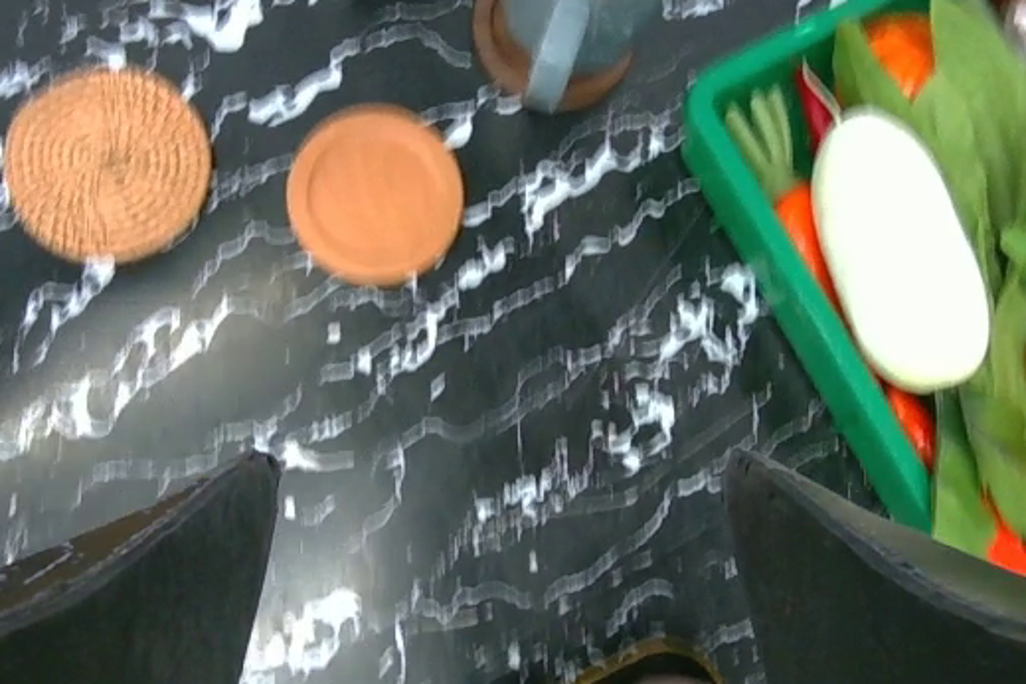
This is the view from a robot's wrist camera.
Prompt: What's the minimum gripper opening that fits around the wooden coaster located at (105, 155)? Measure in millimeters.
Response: 100mm.

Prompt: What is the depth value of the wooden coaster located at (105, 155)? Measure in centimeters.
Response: 38.4cm.

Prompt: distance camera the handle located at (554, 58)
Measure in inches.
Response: 12.1in.

